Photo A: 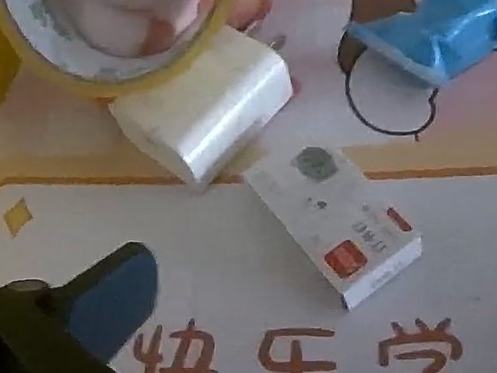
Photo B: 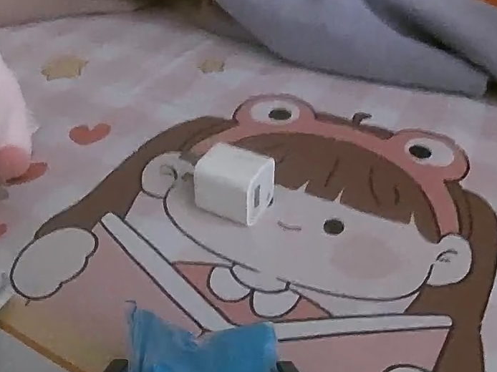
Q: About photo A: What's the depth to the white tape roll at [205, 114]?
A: The photo places the white tape roll at [205, 114] at a depth of 20.9 cm.
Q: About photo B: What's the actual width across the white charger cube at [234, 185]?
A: The white charger cube at [234, 185] has a width of 3.9 cm.
